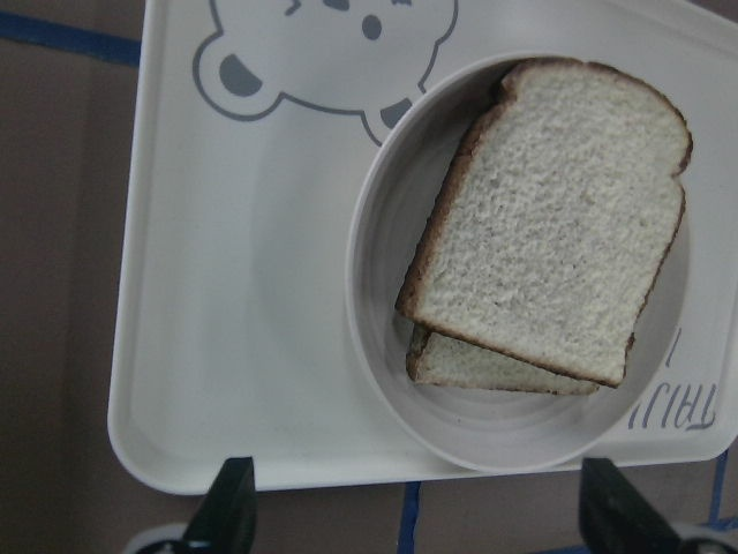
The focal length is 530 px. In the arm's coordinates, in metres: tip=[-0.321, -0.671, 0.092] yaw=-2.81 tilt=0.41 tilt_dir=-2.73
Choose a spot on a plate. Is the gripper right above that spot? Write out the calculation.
Plate: at (490, 432)
Where the gripper would land: (321, 392)
Offset right in the image ≈ 0.091 m
Offset up in the image ≈ -0.033 m
Image right, in the arm's axes = (cos(yaw), sin(yaw)) = (cos(-2.81), sin(-2.81)) = (-0.946, -0.326)
Image up, in the arm's axes = (-sin(yaw), cos(yaw)) = (0.326, -0.946)
Move = offset right × image right + offset up × image up = 0.091 × (-0.946, -0.326) + (-0.033) × (0.326, -0.946) = (-0.097, 0.002) m
Target = tip + move = (-0.321, -0.671) + (-0.097, 0.002) = (-0.418, -0.669) m
Distance to move = √((-0.097)² + 0.002²) = 0.097 m
Lined up (within 0.02 m)? 0.097 ≥ 0.02, so no
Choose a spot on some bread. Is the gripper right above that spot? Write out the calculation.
Bread: at (551, 227)
Where the gripper would land: (321, 392)
Offset right in the image ≈ 0.088 m
Offset up in the image ≈ 0.072 m
Image right, in the arm's axes = (cos(yaw), sin(yaw)) = (cos(-2.81), sin(-2.81)) = (-0.946, -0.326)
Image up, in the arm's axes = (-sin(yaw), cos(yaw)) = (0.326, -0.946)
Move = offset right × image right + offset up × image up = 0.088 × (-0.946, -0.326) + 0.072 × (0.326, -0.946) = (-0.060, -0.097) m
Target = tip + move = (-0.321, -0.671) + (-0.060, -0.097) = (-0.381, -0.768) m
Distance to move = √((-0.060)² + (-0.097)²) = 0.114 m
Lined up (within 0.02 m)? 0.114 ≥ 0.02, so no
